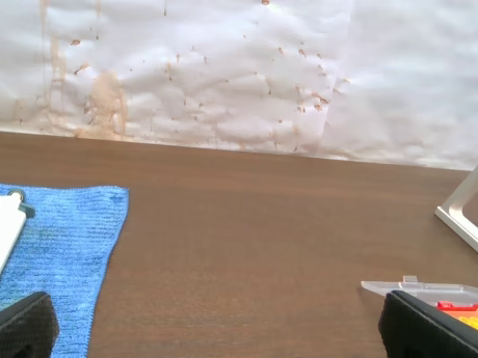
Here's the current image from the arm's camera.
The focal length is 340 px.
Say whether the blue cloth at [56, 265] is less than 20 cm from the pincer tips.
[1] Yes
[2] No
[2]
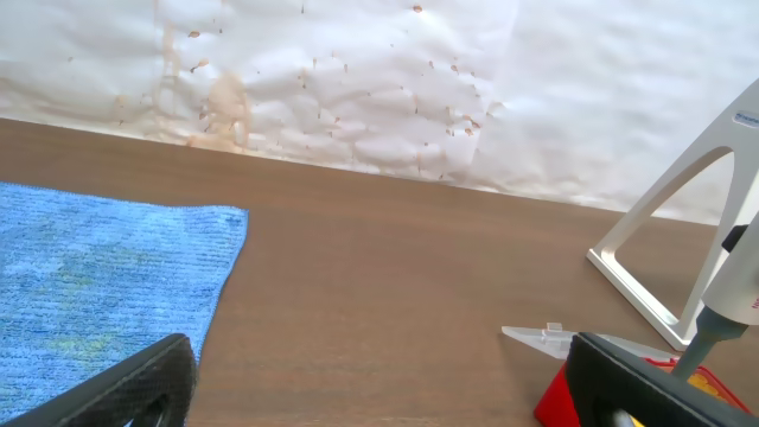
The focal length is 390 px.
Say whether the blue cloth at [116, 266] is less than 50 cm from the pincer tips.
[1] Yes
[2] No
[1]
